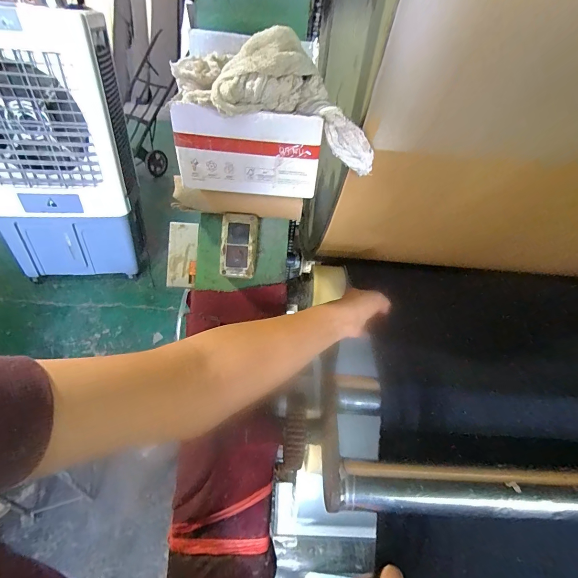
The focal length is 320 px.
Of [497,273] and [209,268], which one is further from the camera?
[497,273]

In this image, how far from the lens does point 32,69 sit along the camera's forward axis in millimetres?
1523

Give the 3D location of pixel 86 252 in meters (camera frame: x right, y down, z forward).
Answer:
(-1.380, -0.246, 2.213)

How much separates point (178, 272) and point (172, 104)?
8.00 inches

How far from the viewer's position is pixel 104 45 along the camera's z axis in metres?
1.612

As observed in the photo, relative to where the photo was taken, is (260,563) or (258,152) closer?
(258,152)

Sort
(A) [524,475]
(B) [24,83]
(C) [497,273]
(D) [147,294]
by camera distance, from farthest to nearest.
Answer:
(D) [147,294], (B) [24,83], (C) [497,273], (A) [524,475]

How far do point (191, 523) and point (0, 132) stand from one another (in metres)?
2.152

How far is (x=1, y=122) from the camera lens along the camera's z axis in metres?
1.640

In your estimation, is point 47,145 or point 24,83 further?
point 47,145

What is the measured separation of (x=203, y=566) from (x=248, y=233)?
1.369 feet

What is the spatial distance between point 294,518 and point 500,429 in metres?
0.660

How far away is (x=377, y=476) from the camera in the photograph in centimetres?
35.0

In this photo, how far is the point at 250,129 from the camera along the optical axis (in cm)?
31.9

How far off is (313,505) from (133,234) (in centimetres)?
196.9

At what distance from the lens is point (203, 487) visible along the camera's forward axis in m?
0.398

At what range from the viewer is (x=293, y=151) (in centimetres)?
33.4

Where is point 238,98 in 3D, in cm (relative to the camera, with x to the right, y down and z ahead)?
(-4.7, -17.4, 29.7)

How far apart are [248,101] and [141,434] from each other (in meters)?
0.303

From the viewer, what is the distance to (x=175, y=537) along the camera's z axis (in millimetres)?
401

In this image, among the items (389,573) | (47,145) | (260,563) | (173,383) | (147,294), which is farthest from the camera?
(147,294)

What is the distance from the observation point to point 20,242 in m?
2.064

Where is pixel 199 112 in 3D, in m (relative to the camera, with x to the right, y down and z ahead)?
(-0.085, -0.168, 0.308)
